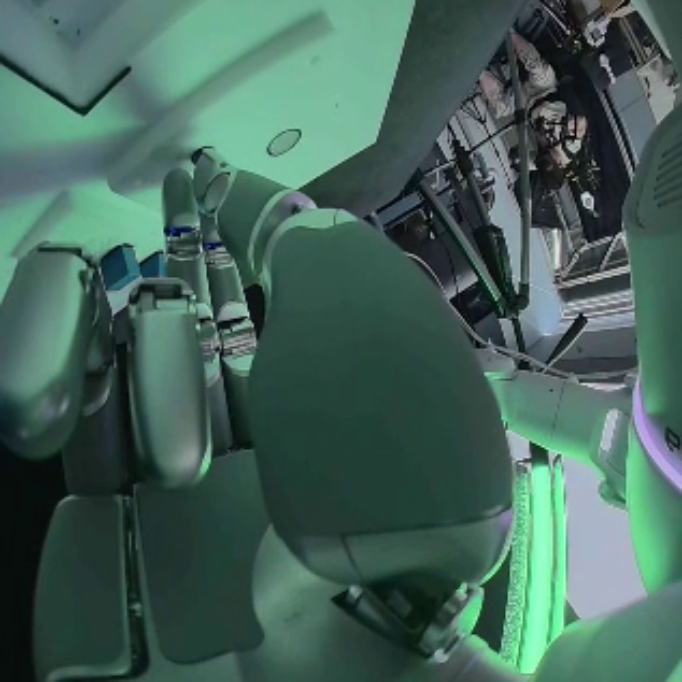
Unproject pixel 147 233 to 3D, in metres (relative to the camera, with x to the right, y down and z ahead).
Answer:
(-0.121, -0.052, 0.149)

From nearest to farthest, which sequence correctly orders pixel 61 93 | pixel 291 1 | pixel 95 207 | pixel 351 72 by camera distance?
pixel 61 93, pixel 291 1, pixel 95 207, pixel 351 72

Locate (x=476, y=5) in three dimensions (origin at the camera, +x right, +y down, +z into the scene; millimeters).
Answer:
(96, -157, 121)

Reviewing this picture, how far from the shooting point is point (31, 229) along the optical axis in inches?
3.03

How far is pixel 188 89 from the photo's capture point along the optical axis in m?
0.078

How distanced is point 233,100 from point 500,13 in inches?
7.80

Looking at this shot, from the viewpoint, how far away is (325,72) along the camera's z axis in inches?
4.52

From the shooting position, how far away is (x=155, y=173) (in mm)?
103

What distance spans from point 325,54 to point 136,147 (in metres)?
0.091

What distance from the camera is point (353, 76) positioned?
0.132 metres

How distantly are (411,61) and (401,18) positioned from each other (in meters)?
0.055

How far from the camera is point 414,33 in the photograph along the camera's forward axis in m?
0.125

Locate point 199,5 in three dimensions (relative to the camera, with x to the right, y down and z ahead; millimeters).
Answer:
(-31, -64, 43)

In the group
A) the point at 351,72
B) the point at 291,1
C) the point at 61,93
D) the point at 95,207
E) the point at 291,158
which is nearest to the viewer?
the point at 61,93

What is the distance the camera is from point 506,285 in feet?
2.218

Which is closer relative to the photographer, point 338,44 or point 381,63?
point 338,44

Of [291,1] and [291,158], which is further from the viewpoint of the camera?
[291,158]

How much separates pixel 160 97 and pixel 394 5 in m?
0.108

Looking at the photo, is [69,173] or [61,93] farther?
[69,173]

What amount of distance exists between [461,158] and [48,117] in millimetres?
768

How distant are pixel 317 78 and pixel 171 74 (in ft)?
0.241

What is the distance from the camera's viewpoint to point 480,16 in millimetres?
133

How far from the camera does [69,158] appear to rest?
66 millimetres
